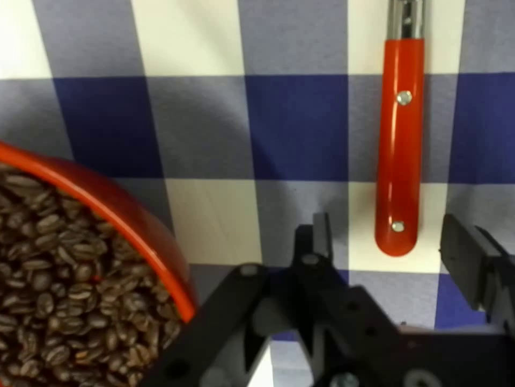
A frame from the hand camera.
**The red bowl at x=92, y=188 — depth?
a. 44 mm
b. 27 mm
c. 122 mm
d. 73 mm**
c

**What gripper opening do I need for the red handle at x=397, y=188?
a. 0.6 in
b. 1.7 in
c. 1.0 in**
a

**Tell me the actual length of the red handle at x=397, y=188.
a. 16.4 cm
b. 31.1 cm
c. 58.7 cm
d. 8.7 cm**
d

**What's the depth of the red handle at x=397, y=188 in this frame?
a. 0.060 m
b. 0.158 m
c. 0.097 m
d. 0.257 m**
b

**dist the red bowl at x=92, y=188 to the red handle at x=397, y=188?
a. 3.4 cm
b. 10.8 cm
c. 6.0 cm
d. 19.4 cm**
b

